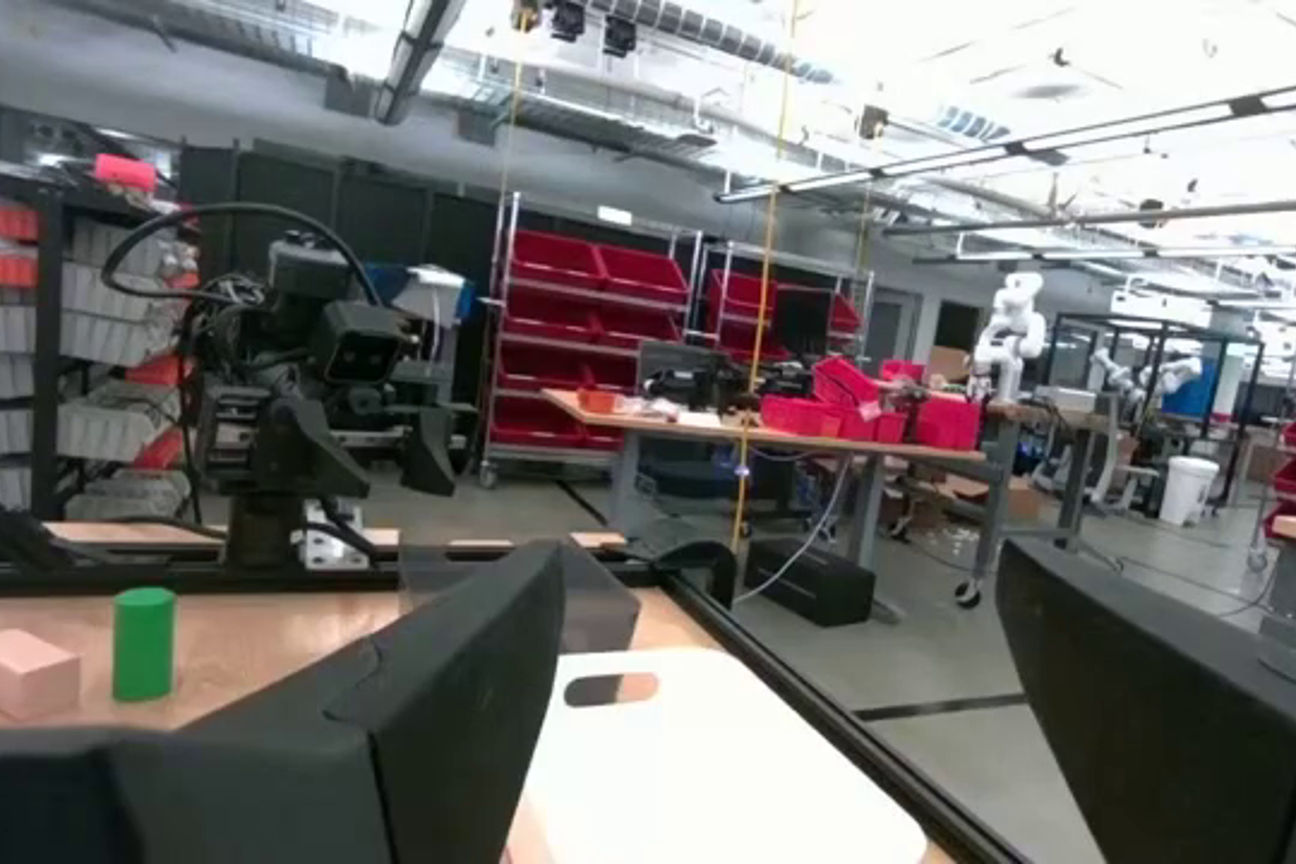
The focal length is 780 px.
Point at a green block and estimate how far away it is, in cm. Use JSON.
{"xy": [142, 603], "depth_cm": 44.4}
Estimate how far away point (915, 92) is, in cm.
424.3
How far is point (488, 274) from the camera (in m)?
3.795
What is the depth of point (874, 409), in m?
2.872
